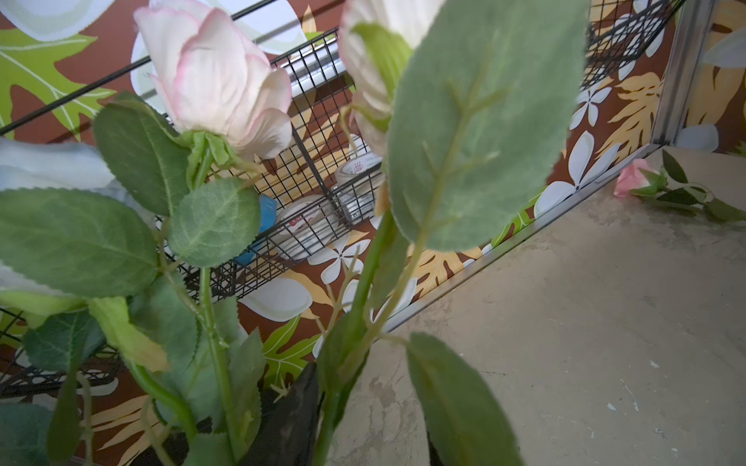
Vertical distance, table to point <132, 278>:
35.6 centimetres
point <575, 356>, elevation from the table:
0.0 centimetres
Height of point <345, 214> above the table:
28.7 centimetres
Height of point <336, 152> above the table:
29.0 centimetres
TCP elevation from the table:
30.1 centimetres
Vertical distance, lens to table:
39.1 centimetres
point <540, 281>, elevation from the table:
0.0 centimetres
